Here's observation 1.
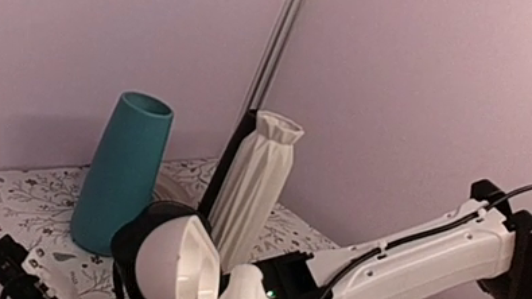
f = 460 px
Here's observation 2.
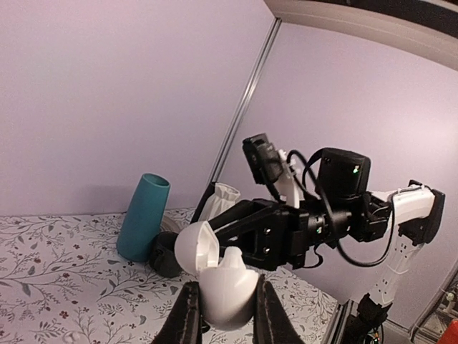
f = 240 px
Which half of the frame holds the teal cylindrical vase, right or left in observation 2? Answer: left
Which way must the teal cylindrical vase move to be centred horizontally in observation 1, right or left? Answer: right
